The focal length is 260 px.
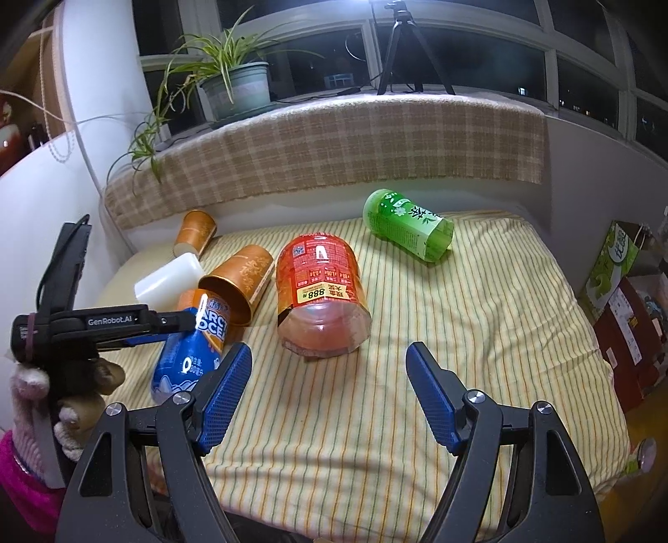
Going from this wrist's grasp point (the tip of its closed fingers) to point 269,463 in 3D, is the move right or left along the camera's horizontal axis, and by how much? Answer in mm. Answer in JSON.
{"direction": "left", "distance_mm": 50}

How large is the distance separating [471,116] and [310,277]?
335 millimetres

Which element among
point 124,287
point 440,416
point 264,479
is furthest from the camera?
point 124,287

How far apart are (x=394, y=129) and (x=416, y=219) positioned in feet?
0.490

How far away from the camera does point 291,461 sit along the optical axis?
6.51 inches

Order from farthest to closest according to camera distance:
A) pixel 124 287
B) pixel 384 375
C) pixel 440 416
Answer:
pixel 124 287 → pixel 384 375 → pixel 440 416

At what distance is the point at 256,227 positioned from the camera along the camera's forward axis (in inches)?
18.55

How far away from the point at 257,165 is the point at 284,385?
33.7 centimetres

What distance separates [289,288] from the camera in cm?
21.0

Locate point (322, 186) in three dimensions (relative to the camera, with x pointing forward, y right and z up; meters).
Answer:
(0.404, -0.011, 0.149)

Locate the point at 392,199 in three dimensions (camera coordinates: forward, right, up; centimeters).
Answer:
(32.1, 8.3, 10.3)

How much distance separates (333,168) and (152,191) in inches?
15.11

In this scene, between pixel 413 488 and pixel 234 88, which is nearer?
pixel 413 488

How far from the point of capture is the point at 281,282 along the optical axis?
0.757 ft

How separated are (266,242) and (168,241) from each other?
29.4cm

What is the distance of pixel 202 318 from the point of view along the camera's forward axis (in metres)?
0.220

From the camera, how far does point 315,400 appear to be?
0.208m

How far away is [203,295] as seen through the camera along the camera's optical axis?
240 mm

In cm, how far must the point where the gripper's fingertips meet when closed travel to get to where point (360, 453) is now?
10.6

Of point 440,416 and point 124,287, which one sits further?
point 124,287

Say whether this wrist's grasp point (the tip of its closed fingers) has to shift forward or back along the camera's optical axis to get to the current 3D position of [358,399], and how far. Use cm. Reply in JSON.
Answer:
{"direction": "forward", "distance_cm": 7.3}

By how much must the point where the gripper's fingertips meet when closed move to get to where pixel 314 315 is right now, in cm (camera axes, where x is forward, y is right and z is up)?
(6.6, -1.3, 0.8)

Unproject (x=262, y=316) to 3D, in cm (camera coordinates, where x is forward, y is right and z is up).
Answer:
(29.4, -7.8, -4.6)

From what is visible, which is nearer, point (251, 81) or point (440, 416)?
point (440, 416)

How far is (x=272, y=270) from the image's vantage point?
0.320 metres

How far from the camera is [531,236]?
30.7cm

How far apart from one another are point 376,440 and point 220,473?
0.447 feet
